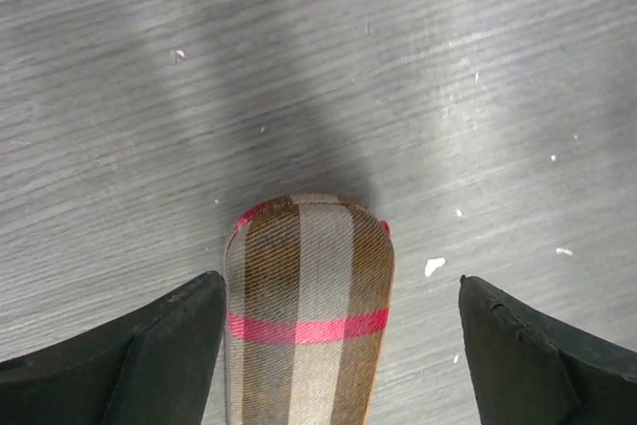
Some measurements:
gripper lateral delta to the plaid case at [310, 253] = Left by 10 mm.
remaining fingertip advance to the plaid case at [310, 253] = 7 mm.
